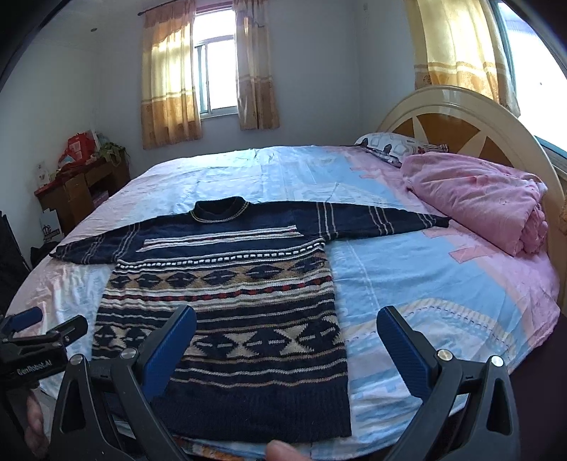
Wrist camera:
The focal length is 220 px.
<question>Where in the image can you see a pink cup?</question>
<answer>This image doesn't seem to have a pink cup in it.</answer>
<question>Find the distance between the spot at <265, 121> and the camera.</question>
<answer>2.03 m</answer>
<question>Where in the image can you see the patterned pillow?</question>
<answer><393, 145></answer>
